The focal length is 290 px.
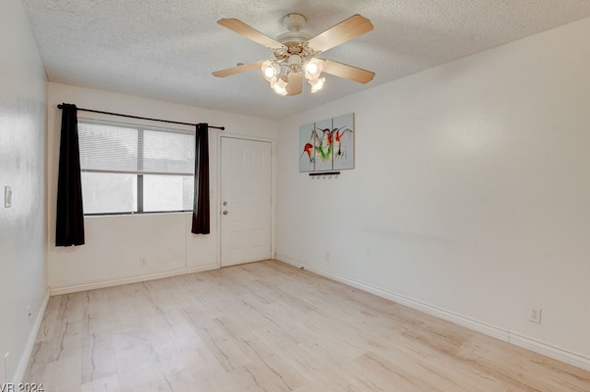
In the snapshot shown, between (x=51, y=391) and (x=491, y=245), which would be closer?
(x=51, y=391)

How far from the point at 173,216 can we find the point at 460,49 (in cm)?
403

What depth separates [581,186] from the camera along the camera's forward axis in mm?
2079

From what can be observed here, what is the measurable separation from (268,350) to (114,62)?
303 centimetres

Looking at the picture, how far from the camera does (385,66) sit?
291cm

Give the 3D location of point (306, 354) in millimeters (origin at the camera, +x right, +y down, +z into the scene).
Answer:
(90, 1234, 2313)

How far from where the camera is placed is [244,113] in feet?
15.9

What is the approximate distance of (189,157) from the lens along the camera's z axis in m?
4.48

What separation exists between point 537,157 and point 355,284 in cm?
239

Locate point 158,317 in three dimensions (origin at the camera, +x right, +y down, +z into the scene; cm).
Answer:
(-137, 121, 300)

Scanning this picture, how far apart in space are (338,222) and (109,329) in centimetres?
279

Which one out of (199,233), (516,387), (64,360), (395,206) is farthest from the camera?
(199,233)

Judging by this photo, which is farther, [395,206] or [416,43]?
[395,206]

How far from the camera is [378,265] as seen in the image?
11.5ft

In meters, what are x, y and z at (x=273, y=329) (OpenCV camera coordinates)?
(-0.19, 1.22, 2.71)

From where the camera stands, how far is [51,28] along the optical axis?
231 centimetres

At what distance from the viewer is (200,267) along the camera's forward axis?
4.59m

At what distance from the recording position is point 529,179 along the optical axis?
2.32 meters

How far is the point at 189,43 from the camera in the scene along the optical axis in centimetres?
250

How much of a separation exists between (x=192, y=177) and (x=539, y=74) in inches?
166

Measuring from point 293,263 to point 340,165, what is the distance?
1901mm

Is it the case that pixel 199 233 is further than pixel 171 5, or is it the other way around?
pixel 199 233

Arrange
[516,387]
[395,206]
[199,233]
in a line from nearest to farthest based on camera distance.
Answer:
1. [516,387]
2. [395,206]
3. [199,233]
